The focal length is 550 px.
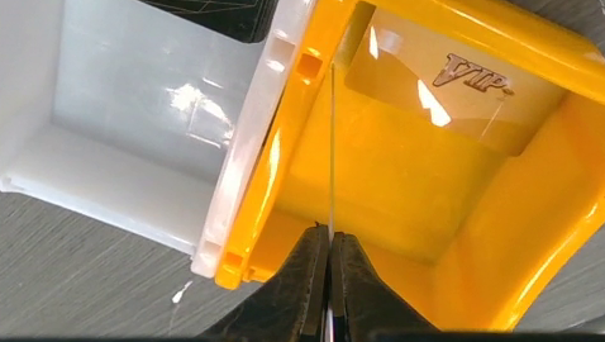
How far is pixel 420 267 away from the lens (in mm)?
299

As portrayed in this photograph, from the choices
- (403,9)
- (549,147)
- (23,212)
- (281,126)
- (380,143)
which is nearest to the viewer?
(403,9)

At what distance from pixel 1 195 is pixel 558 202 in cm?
30.7

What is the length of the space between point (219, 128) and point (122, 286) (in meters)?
0.147

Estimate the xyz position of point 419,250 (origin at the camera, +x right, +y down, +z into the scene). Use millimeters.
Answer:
(65, 44, 298)

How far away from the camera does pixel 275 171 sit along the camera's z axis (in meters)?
0.193

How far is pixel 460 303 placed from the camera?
25.2cm

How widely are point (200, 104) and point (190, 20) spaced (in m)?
0.052

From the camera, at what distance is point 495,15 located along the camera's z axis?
0.514 feet

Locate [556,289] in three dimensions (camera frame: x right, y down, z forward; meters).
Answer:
(0.146, 0.068, 0.305)

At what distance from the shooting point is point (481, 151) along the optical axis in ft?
0.852

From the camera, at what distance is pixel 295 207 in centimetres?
29.9

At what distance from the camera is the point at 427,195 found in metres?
0.280

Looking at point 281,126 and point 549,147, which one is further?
point 549,147

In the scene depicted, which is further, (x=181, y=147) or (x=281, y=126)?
(x=181, y=147)

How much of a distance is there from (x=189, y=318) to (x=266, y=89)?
0.781 ft

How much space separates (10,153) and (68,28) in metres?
0.065

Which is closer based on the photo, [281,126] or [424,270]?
[281,126]

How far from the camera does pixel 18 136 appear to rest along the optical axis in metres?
0.266

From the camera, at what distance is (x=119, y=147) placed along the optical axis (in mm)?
295

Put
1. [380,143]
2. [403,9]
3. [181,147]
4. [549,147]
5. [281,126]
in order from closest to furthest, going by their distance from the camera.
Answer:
[403,9] → [281,126] → [549,147] → [380,143] → [181,147]

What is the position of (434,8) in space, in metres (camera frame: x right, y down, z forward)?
(0.038, -0.046, 0.154)

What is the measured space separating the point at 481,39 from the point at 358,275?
3.52 inches
